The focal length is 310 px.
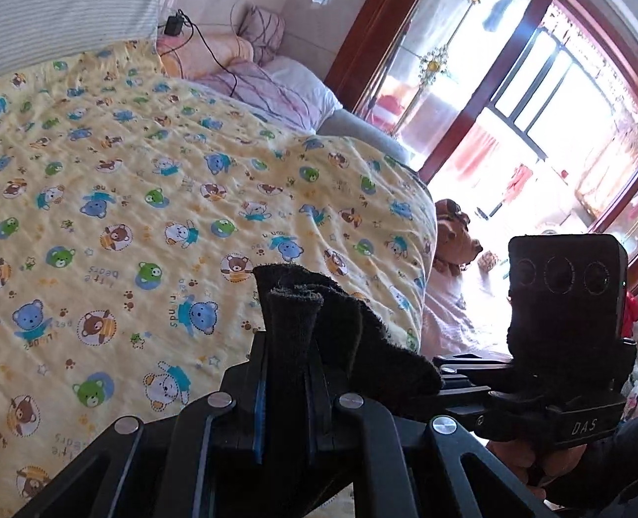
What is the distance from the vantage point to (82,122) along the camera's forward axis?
28.5 cm

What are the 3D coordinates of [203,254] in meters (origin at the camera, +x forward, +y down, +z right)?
(0.259, -0.004, -0.103)

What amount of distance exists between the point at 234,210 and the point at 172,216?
6.7 centimetres

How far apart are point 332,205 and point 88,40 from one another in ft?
1.831

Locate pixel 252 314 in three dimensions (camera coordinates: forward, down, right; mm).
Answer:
(241, 45, -53)

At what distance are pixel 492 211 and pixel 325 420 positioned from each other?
138.85 inches

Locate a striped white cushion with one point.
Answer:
(19, 20)

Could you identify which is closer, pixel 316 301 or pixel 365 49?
pixel 316 301

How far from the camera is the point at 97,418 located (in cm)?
13.7

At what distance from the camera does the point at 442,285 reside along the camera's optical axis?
1114 millimetres

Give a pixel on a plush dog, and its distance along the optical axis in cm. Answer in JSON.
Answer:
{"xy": [454, 237], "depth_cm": 111.8}

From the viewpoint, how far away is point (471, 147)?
2.665m

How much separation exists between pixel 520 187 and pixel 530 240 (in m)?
3.435

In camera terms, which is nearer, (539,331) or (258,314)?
(539,331)

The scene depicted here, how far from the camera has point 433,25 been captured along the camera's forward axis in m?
1.286

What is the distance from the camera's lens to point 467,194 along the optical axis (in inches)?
111.08

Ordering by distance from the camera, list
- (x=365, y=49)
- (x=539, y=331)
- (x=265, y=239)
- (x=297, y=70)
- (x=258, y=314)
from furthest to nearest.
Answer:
(x=365, y=49) > (x=297, y=70) > (x=265, y=239) > (x=258, y=314) > (x=539, y=331)

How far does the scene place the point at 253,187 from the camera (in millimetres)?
345

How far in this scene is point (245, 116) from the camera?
45.0 centimetres
